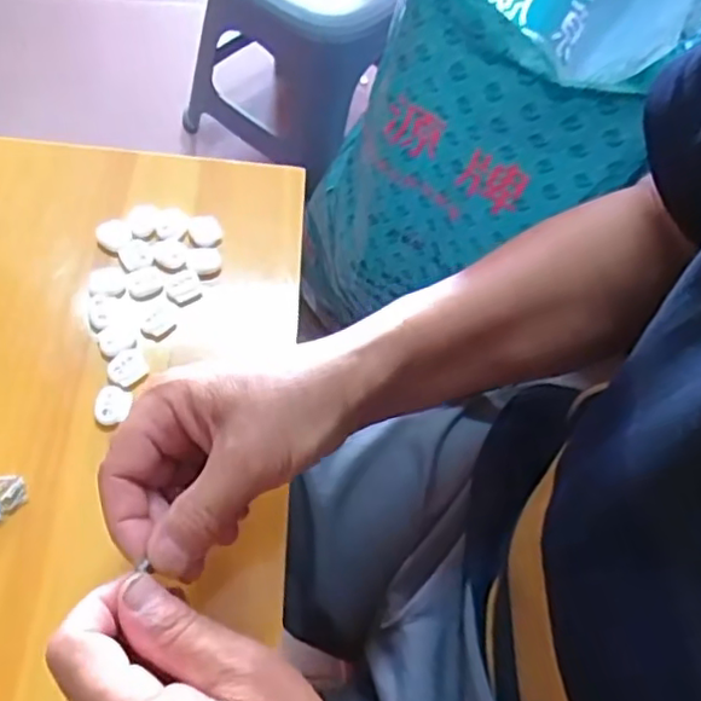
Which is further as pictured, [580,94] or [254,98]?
[254,98]

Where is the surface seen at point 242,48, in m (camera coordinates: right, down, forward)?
(-0.189, -0.523, 1.178)

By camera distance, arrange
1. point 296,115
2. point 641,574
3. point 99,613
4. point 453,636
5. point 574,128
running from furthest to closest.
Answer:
point 296,115 > point 574,128 > point 453,636 > point 641,574 > point 99,613

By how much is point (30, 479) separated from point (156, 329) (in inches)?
4.38

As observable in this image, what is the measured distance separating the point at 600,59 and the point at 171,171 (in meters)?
0.420

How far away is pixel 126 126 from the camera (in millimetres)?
1577

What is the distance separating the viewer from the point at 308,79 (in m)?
0.984

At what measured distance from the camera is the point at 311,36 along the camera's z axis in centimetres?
90.9

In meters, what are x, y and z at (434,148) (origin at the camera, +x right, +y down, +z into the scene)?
(0.062, -0.157, 0.553)

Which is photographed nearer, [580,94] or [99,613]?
[99,613]

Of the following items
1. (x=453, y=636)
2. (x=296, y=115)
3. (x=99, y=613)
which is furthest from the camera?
(x=296, y=115)

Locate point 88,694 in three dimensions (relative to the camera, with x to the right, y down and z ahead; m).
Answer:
(-0.093, 0.121, 0.245)

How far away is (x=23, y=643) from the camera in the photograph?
0.319m

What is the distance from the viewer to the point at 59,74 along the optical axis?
54.99 inches

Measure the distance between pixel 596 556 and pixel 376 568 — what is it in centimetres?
19.0

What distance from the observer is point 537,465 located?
48.9 cm

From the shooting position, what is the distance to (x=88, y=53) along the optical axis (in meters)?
1.370

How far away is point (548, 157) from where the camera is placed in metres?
0.504

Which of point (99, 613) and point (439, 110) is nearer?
point (99, 613)

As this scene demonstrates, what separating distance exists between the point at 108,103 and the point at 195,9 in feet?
0.968

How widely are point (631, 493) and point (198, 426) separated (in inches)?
7.30

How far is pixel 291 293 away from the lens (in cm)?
44.1

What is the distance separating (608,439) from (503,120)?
0.241 meters
